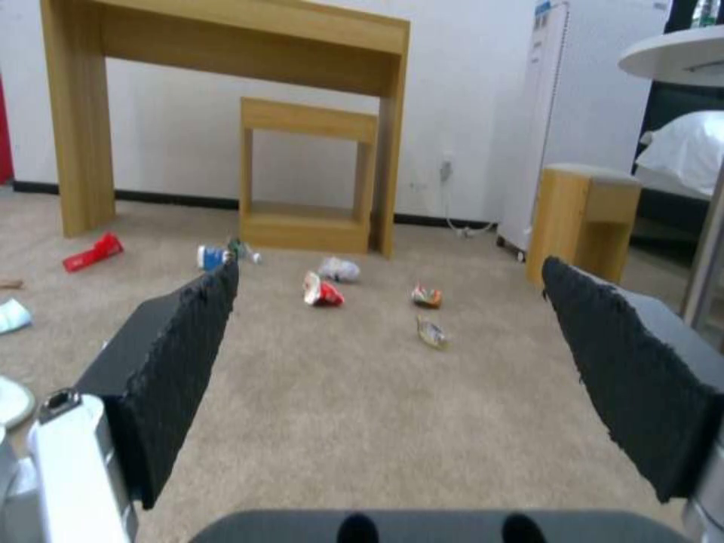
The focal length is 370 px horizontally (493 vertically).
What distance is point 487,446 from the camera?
2.383 ft

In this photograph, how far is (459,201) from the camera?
2.348 metres

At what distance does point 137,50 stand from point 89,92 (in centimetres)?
25.4

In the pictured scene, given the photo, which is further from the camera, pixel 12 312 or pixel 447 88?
pixel 447 88

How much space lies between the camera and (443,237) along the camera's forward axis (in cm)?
213.0

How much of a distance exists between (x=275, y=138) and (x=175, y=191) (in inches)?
24.19

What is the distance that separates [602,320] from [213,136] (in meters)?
2.200

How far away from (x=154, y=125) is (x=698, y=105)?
355.0 centimetres

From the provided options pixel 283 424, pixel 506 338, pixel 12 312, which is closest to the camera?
pixel 283 424

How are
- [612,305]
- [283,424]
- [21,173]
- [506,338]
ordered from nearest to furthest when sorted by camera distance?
[612,305], [283,424], [506,338], [21,173]

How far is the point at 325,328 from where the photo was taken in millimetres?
1053

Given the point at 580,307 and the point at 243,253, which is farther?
the point at 243,253

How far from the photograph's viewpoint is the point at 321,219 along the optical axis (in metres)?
1.742

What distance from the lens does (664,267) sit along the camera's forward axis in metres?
2.211

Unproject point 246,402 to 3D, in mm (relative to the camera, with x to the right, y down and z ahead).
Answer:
(-244, 207, 750)

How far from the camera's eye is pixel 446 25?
2110 mm

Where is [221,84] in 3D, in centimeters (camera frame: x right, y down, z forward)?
(-78.1, -77.8, 197.0)

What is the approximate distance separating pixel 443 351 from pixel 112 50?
1741mm

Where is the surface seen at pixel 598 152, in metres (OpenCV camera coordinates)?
(1.209, -0.455, 1.812)

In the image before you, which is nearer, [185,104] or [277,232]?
[277,232]

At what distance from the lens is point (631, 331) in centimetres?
8.6

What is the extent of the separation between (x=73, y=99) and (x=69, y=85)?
41 millimetres

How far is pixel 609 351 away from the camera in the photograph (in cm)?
9.4
